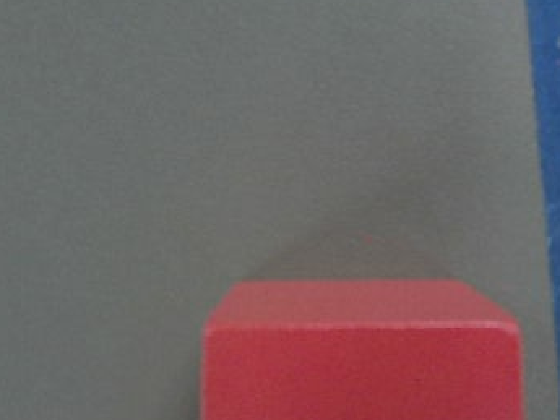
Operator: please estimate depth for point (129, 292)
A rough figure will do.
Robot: 17 centimeters
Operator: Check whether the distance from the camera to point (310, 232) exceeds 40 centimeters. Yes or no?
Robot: no
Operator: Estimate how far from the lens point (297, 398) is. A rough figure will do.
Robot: 12 centimeters
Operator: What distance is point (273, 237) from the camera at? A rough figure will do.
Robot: 17 centimeters
